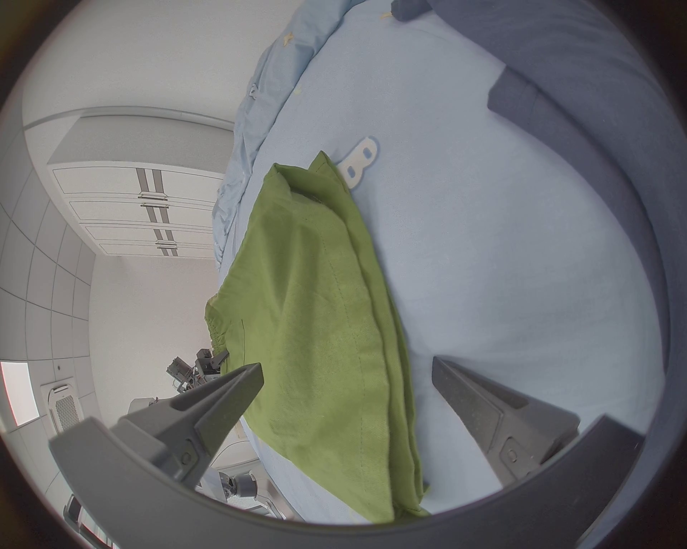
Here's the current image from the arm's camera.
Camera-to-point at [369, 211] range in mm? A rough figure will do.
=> 112
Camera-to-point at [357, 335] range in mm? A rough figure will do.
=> 96
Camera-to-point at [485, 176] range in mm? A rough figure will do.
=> 60
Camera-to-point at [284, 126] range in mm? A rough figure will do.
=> 265
